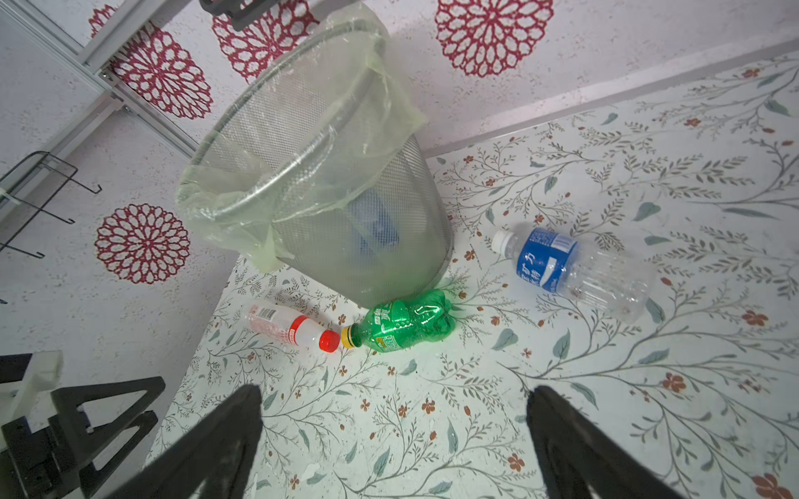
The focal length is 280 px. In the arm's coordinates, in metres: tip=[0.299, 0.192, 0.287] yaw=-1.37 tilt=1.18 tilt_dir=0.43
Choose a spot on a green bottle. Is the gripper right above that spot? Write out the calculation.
Green bottle: pixel (400, 323)
Where the gripper would land: (529, 452)
Gap right in the image ~ -0.113 m
Gap up in the image ~ 0.128 m
Image right, in the arm's axes = (cos(yaw), sin(yaw)) = (cos(-1.37), sin(-1.37)) = (0.199, -0.980)
Image up, in the arm's axes = (-sin(yaw), cos(yaw)) = (0.980, 0.199)
Move = gap right * image right + gap up * image up = -0.113 * (0.199, -0.980) + 0.128 * (0.980, 0.199) = (0.103, 0.136) m
Target = tip + move = (0.299, 0.192) + (0.103, 0.136) = (0.402, 0.328) m
Distance to move = sqrt(0.103**2 + 0.136**2) = 0.171 m
Lined up (within 0.02 m)? 0.171 >= 0.02, so no
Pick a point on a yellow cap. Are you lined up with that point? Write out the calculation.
Yellow cap: pixel (348, 329)
Where the gripper would land: (529, 452)
Gap right in the image ~ -0.204 m
Gap up in the image ~ 0.141 m
Image right, in the arm's axes = (cos(yaw), sin(yaw)) = (cos(-1.37), sin(-1.37)) = (0.199, -0.980)
Image up, in the arm's axes = (-sin(yaw), cos(yaw)) = (0.980, 0.199)
Move = gap right * image right + gap up * image up = -0.204 * (0.199, -0.980) + 0.141 * (0.980, 0.199) = (0.098, 0.228) m
Target = tip + move = (0.299, 0.192) + (0.098, 0.228) = (0.397, 0.420) m
Distance to move = sqrt(0.098**2 + 0.228**2) = 0.248 m
Lined up (within 0.02 m)? 0.248 >= 0.02, so no
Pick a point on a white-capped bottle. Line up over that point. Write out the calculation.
White-capped bottle: pixel (595, 276)
Where the gripper would land: (529, 452)
Gap right in the image ~ 0.118 m
Gap up in the image ~ 0.159 m
Image right, in the arm's axes = (cos(yaw), sin(yaw)) = (cos(-1.37), sin(-1.37)) = (0.199, -0.980)
Image up, in the arm's axes = (-sin(yaw), cos(yaw)) = (0.980, 0.199)
Move = gap right * image right + gap up * image up = 0.118 * (0.199, -0.980) + 0.159 * (0.980, 0.199) = (0.179, -0.084) m
Target = tip + move = (0.299, 0.192) + (0.179, -0.084) = (0.478, 0.108) m
Distance to move = sqrt(0.179**2 + (-0.084)**2) = 0.198 m
Lined up already (within 0.02 m)? 0.198 >= 0.02, so no
